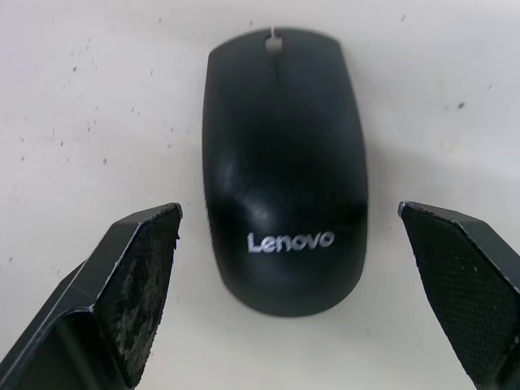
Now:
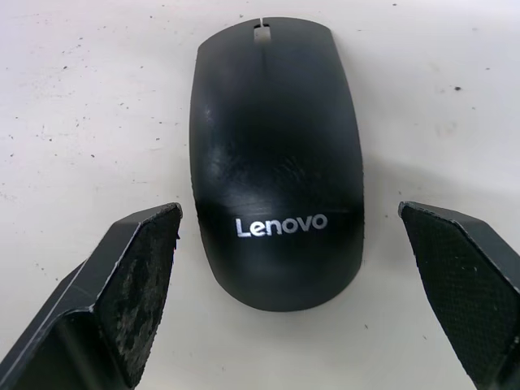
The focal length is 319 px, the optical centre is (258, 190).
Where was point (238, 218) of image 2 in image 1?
[250, 233]
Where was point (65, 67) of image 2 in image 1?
[74, 69]
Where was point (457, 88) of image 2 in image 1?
[461, 105]
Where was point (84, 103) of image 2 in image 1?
[94, 107]
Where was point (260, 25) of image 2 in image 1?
[271, 35]
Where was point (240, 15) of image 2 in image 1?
[251, 22]
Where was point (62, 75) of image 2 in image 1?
[71, 77]
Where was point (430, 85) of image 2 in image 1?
[435, 100]
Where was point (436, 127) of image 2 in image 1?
[440, 141]
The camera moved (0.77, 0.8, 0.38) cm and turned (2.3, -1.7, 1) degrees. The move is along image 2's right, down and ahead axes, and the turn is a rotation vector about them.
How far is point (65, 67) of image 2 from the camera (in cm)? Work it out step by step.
Same point in image 1: (74, 69)
Lens distortion: small
Corrected for the turn = (74, 69) rotated by (-2.3, 1.7, -1) degrees = (87, 88)
Disparity in x = 87 - 65 = 22 px
Pixels from centre = 87 - 258 = -171 px
Depth = (focal length * move right - pixels from centre * move ahead) / disparity = (319 * 0.77 - (-171) * 0.38) / 22 = (245.63 - (-64.98)) / 22 = 310.61 / 22 = 14.1 cm
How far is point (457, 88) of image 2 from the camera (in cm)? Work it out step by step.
Same point in image 1: (461, 105)
Lens distortion: small
Corrected for the turn = (461, 105) rotated by (-2.3, 1.7, -1) degrees = (471, 113)
Disparity in y = 113 - 88 = 25 px
Pixels from centre = 113 - 190 = -77 px
Depth = (focal length * move down - pixels from centre * move ahead) / disparity = (319 * 0.8 - (-77) * 0.38) / 25 = (255.2 - (-29.26)) / 25 = 284.46 / 25 = 11.4 cm
